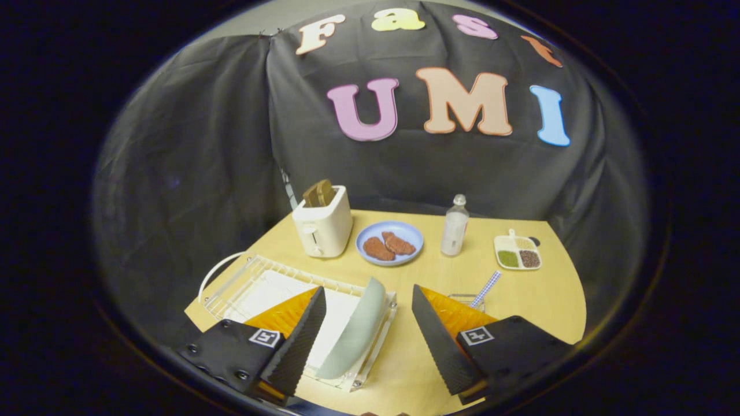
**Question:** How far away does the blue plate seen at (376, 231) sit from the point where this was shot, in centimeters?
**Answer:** 64.3 centimeters

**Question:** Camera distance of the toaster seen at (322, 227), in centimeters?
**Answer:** 48.8 centimeters

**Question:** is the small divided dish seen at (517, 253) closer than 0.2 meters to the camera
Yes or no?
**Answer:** No

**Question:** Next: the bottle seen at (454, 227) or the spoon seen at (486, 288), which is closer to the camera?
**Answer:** The spoon

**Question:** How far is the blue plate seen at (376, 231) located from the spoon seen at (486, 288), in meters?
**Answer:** 0.433 meters

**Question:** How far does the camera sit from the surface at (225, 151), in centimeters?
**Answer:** 52.9 centimeters

